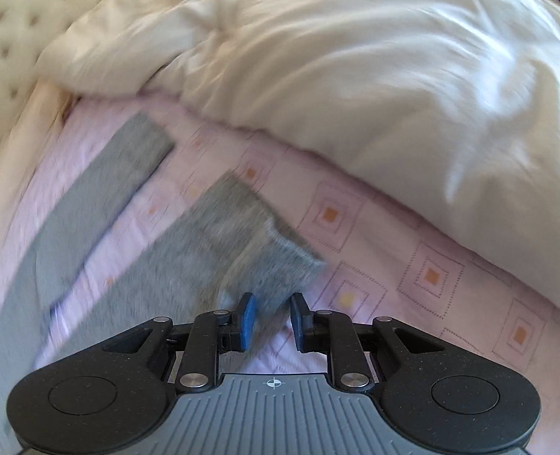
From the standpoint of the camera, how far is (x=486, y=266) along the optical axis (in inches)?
5.29

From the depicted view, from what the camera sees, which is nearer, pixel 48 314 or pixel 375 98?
pixel 375 98

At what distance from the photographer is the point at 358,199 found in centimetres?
17.5

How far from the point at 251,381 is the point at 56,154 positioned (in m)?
0.626

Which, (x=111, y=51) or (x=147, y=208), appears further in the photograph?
(x=111, y=51)

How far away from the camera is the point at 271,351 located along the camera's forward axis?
14.1 centimetres

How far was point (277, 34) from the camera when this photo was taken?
156mm

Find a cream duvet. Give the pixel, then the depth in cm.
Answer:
[349,85], 13.5 cm

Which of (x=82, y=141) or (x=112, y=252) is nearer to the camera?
(x=112, y=252)

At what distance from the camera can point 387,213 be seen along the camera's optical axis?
0.166 meters

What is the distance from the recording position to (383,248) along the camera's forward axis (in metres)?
0.160

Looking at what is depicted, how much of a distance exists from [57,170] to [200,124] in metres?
0.354

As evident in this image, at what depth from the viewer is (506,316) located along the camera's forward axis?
0.118 meters

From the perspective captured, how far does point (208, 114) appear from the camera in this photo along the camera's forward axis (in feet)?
0.819

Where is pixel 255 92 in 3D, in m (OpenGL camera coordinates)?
(-0.019, 0.102, -0.195)

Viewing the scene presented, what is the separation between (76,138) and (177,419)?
55.6 cm

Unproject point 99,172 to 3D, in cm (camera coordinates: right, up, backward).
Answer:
(-23.0, 7.2, -29.9)

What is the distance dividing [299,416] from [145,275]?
190 millimetres
